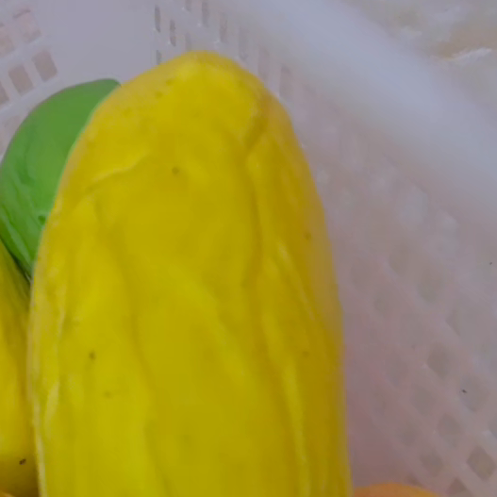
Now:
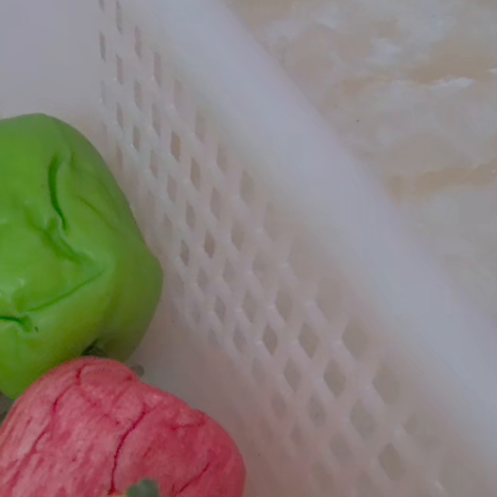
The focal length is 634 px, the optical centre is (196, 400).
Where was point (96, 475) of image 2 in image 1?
hidden
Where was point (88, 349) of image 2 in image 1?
hidden
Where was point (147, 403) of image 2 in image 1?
moved
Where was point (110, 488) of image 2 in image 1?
hidden
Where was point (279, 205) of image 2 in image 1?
[313, 76]
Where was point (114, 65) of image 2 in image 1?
[168, 24]
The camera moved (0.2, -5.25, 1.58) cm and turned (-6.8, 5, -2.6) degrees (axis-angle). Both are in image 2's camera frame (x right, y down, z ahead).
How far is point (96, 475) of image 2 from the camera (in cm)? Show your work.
Match in image 1: hidden, so can't triangulate
Estimated depth ≈ 14.6 cm
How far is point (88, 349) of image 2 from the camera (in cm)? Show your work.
Match in image 1: hidden, so can't triangulate
Estimated depth ≈ 18.8 cm
